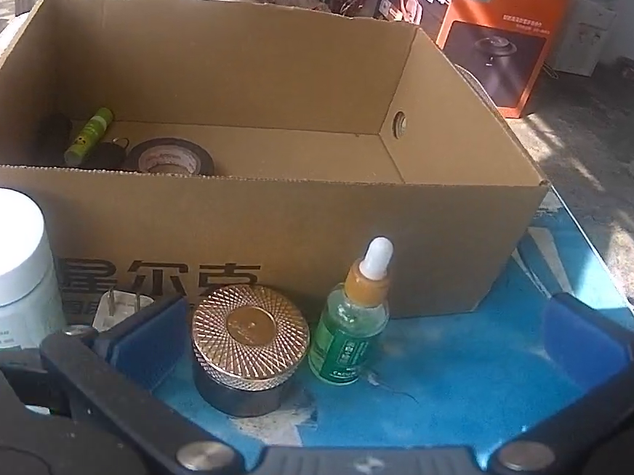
the on-screen vertical direction for getting the open cardboard box at (290, 250) to the gold lid is down
the depth move for the gold lid to reach the green tube, relative to the camera, is farther
The open cardboard box at (290, 250), when compared with the green tube in the photo, sits on the right.
The horizontal direction the green tube must move in the image to reach the green dropper bottle is right.
Horizontal move in the image needed to bring the green tube to the gold lid: right.
the on-screen vertical direction for getting the green tube to the green dropper bottle is down
toward the green tube, the camera-relative depth direction for the green dropper bottle: farther
